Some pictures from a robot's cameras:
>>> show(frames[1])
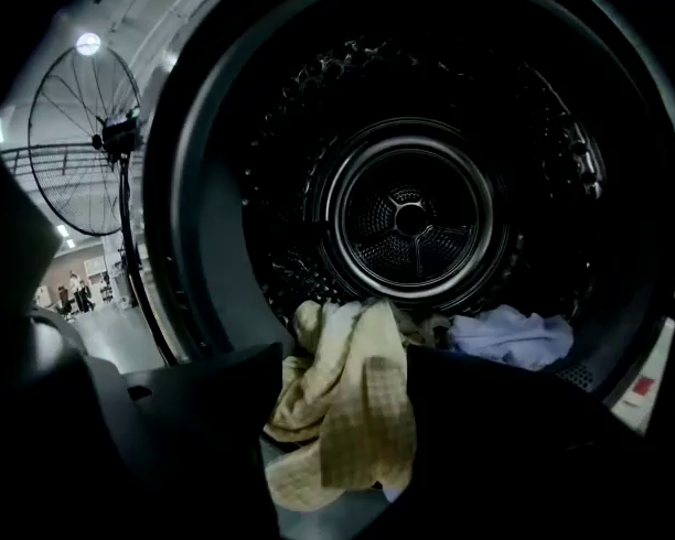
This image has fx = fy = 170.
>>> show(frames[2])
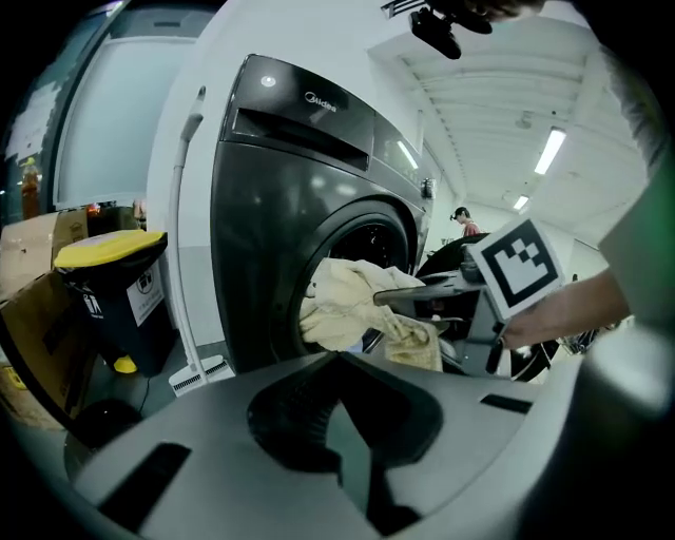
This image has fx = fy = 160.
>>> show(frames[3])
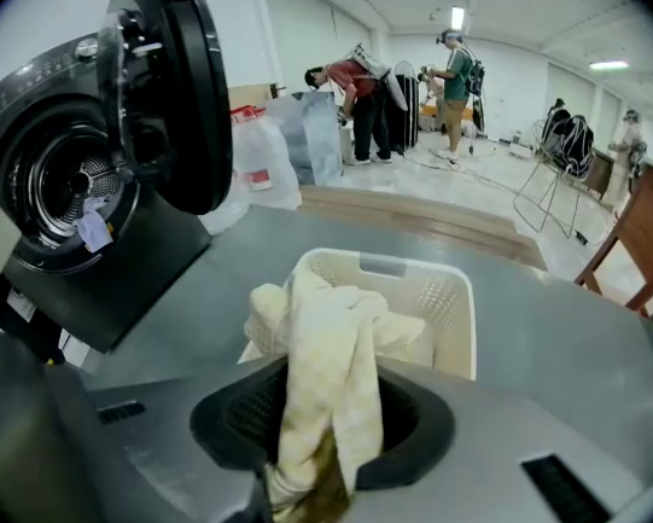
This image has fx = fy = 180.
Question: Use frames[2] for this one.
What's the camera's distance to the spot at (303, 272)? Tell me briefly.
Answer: Roughly 0.24 metres from the viewpoint.

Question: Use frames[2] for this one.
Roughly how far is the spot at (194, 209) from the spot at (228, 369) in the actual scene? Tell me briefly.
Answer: roughly 0.66 metres

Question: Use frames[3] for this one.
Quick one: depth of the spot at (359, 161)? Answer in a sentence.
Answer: I'd estimate 2.10 metres.

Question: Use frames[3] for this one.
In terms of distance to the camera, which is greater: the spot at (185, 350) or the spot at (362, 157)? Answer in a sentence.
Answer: The spot at (362, 157) is the farther one.

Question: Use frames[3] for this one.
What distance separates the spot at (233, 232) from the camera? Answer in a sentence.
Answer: That's 0.71 metres.

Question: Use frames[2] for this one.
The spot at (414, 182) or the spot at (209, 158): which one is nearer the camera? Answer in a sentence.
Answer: The spot at (414, 182) is nearer.

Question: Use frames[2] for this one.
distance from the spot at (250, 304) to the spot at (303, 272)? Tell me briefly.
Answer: ~0.09 metres

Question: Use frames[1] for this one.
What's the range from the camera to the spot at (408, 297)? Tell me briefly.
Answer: 0.49 metres or so.

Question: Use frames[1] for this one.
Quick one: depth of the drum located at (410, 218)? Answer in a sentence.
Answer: I'd say 0.47 metres.

